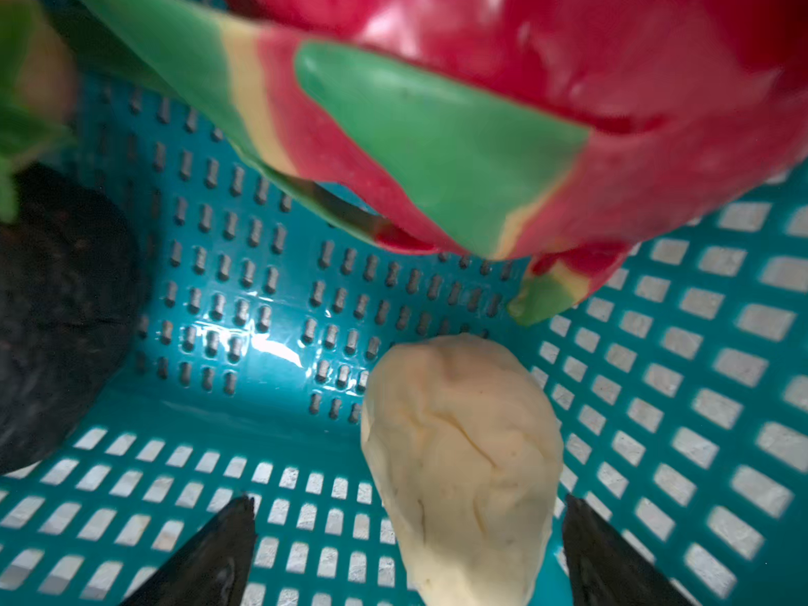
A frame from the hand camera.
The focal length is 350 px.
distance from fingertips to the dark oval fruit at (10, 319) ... 4.5 inches
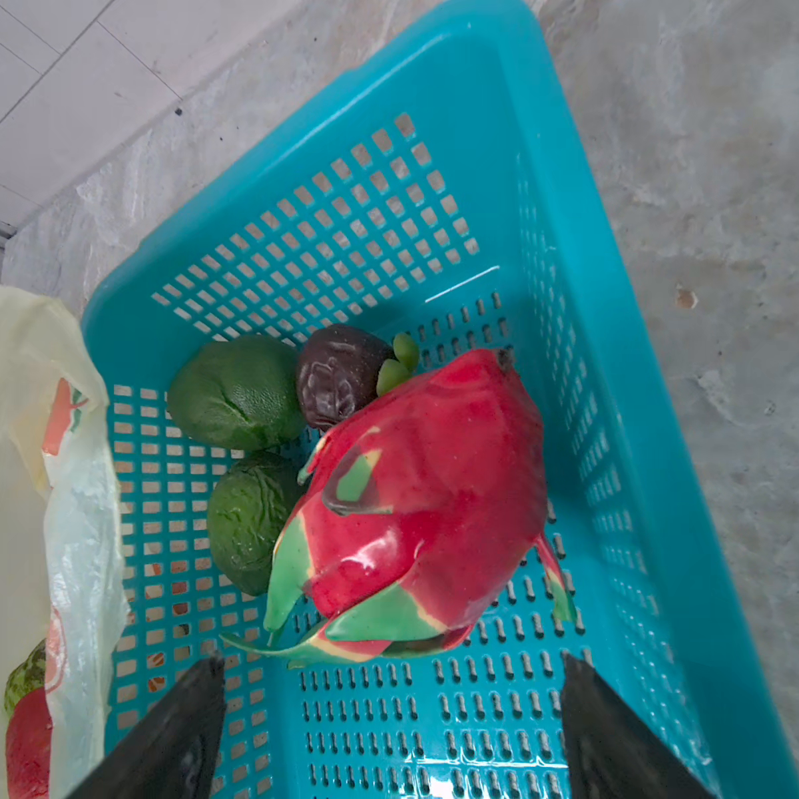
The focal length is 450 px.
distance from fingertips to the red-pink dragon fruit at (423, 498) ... 1.9 inches
